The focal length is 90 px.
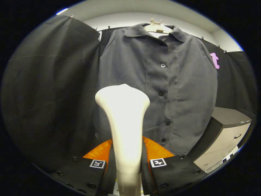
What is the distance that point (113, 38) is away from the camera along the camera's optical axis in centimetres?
26.9

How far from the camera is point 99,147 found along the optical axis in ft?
0.313

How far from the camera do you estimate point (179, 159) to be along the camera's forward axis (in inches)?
2.13

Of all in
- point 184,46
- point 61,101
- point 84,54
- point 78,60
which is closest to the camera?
point 184,46

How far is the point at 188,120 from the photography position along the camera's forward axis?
0.821 feet

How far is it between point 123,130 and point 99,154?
0.154ft

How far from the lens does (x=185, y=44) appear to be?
229mm

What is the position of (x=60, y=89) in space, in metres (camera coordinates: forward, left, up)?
(0.552, 0.558, 0.087)

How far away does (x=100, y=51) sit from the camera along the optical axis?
3.444 feet

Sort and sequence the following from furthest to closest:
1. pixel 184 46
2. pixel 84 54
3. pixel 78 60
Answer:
pixel 84 54 → pixel 78 60 → pixel 184 46

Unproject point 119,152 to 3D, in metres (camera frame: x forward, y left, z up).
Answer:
(0.088, 0.013, -0.075)

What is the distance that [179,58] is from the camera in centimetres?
24.2

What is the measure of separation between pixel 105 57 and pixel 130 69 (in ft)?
0.324

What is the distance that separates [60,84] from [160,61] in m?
0.712

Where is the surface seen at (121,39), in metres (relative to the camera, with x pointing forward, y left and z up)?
(0.268, 0.034, 0.256)

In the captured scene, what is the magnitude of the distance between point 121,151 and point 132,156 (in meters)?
0.015

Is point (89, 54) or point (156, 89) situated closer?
point (156, 89)

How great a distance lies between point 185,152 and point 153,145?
0.995ft

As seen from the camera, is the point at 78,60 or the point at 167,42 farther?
the point at 78,60

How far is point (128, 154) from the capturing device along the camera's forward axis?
8.4cm

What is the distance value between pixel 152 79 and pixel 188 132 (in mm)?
248

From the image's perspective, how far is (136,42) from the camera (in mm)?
261

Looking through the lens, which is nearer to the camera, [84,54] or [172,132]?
[172,132]
